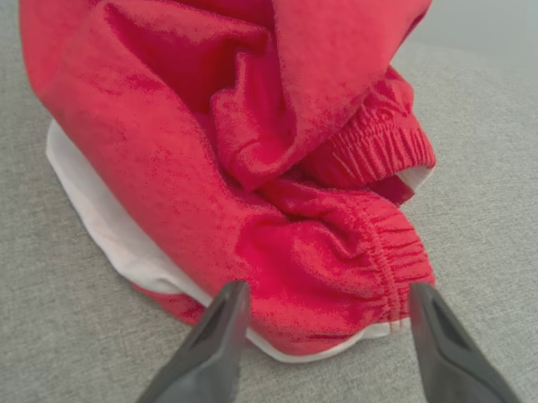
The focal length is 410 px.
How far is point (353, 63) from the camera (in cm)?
11.3
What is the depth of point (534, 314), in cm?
20.1
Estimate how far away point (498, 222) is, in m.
0.235
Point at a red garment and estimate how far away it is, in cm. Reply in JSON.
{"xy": [214, 152], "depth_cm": 12.8}
